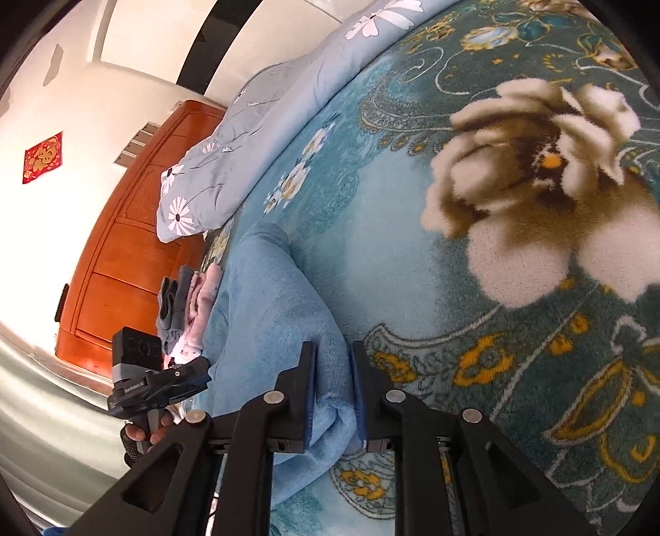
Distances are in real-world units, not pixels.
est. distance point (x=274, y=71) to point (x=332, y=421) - 158.8 cm
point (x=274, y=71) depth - 102.2 cm
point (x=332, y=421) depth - 11.4 cm
